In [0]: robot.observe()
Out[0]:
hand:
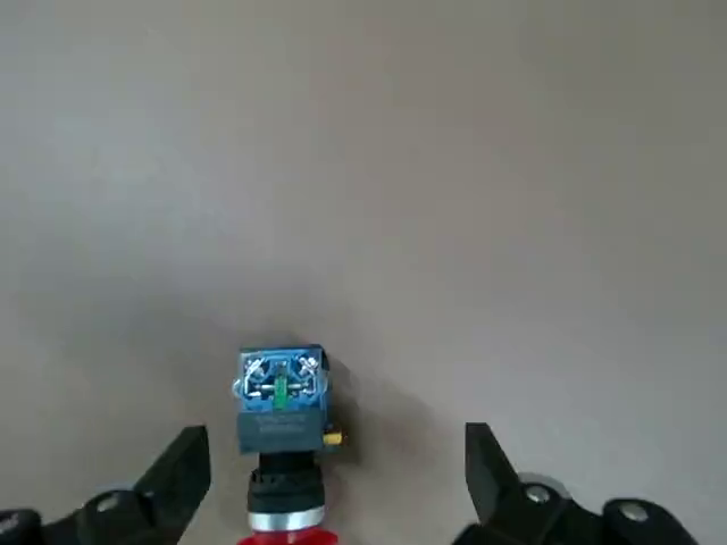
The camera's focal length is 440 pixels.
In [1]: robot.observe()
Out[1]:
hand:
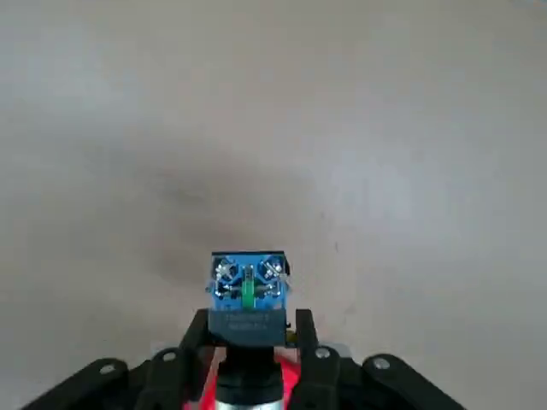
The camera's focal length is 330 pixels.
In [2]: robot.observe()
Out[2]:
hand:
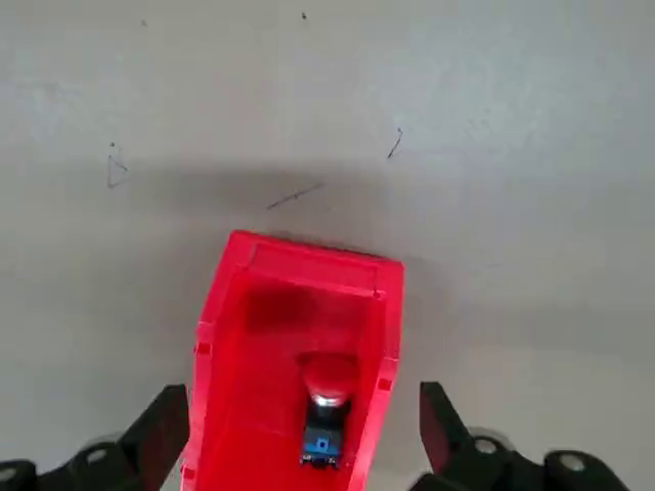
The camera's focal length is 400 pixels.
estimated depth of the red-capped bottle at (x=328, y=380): 0.269 m
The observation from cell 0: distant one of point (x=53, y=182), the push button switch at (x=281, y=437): point (x=53, y=182)
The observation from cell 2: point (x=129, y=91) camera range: 0.255 m
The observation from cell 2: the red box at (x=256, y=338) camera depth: 0.289 m
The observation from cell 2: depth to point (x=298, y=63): 0.242 m
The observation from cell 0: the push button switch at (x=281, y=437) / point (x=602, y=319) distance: 0.147 m
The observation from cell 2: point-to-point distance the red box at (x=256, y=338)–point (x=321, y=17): 0.216 m
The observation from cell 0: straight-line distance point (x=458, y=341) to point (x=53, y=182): 0.209 m
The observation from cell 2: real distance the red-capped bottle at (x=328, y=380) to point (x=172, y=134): 0.194 m
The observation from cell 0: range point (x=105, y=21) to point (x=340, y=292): 0.198 m
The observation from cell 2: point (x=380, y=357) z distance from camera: 0.215 m
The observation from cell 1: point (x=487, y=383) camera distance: 0.322 m
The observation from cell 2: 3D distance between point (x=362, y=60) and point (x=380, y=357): 0.175 m
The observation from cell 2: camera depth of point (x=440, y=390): 0.126 m
